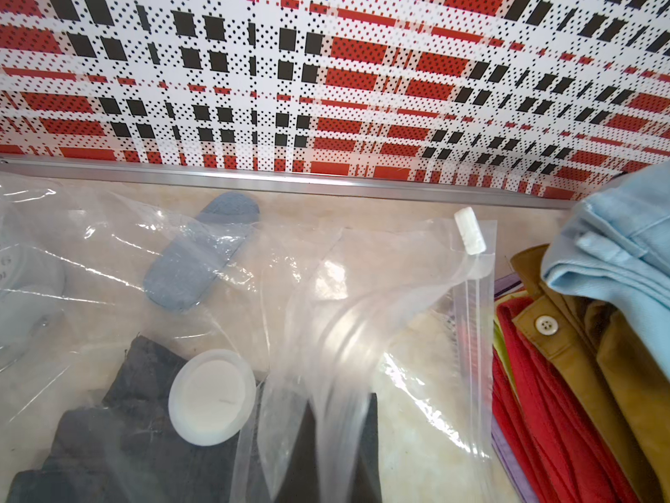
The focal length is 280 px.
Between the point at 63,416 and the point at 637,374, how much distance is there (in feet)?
1.483

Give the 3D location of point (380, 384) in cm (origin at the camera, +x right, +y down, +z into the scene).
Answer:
(4.9, 13.6, 31.2)

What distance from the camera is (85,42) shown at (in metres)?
0.292

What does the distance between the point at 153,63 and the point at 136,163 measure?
0.519 ft

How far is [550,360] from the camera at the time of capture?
241 millimetres

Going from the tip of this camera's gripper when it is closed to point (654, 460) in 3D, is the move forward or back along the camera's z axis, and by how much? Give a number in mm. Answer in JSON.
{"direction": "forward", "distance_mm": 94}

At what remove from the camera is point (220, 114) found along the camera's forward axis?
0.387m

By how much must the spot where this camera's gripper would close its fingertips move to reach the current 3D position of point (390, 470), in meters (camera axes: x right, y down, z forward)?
(0.057, 0.146, 0.178)

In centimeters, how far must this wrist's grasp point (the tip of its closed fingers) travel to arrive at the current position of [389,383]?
24.4

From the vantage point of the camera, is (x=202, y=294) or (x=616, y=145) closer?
(x=202, y=294)

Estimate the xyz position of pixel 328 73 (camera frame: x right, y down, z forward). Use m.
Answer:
(-0.009, -0.217, 0.364)

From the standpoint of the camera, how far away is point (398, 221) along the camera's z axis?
0.446m

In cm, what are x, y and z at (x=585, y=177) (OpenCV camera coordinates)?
(49.0, -13.7, 57.5)

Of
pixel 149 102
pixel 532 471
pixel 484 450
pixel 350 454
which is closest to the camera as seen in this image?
pixel 350 454

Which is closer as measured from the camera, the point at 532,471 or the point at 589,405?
the point at 589,405

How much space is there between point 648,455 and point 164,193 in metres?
0.521

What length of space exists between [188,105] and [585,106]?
23.43 inches

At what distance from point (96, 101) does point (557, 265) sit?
527 mm

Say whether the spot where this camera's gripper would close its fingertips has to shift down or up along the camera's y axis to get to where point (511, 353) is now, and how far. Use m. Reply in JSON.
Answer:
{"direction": "down", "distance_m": 0.042}

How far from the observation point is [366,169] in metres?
0.512

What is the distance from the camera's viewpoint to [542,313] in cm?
25.5

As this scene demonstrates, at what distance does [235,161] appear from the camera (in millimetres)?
456

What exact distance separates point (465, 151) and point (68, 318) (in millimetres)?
599

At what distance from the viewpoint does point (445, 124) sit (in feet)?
1.499

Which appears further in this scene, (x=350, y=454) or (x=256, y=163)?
(x=256, y=163)

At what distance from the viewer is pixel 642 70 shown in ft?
1.349

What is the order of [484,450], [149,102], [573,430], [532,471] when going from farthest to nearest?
[149,102]
[484,450]
[532,471]
[573,430]
